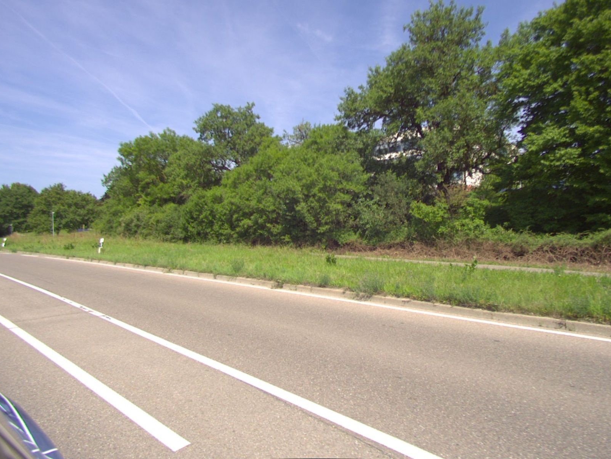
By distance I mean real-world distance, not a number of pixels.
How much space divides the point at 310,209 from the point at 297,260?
559 centimetres

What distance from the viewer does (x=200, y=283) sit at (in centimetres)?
1089

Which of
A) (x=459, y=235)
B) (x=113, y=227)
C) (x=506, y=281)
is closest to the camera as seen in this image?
(x=506, y=281)

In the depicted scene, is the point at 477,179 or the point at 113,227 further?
the point at 113,227

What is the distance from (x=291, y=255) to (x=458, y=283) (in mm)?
9052

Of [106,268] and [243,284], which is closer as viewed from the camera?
[243,284]

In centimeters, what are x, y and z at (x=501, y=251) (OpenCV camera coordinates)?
(657, 70, 1251)

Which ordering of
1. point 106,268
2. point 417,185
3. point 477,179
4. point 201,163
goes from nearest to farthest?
point 106,268 → point 417,185 → point 477,179 → point 201,163

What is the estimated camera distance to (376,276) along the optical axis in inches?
349

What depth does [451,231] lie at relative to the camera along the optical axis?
15.0 m

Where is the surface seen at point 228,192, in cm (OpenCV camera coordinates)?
(-475, -223, 2392)

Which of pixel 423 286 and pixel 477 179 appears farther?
pixel 477 179

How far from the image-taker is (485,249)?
42.6ft

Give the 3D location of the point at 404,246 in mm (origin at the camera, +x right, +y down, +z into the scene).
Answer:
(4288, 726, 16380)

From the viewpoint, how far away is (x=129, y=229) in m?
36.5

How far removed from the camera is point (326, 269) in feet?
33.2

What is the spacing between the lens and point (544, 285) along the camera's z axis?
6793 millimetres

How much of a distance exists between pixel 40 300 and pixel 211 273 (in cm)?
447

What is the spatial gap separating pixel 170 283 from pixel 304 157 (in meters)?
11.1

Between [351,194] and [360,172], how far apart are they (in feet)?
4.84

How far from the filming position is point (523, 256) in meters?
11.9

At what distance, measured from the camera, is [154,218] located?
32126 millimetres

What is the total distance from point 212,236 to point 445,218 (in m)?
15.6
